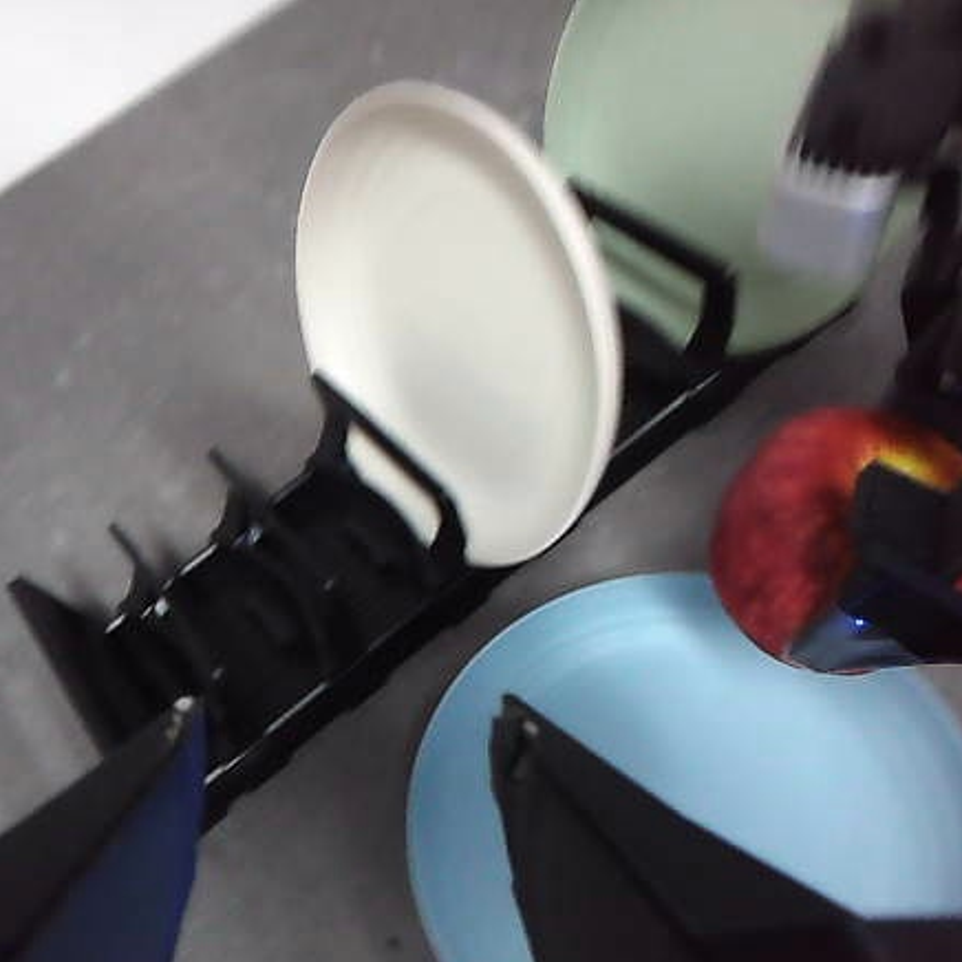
Suppose someone pokes the rack @ (334,572) so it slides left in the picture; does it go away from the centre or toward the centre of the frame?
Away from the centre
If you push the apple @ (808,530) toward the centre of the photo, on which side of it are you, left or right?
Right
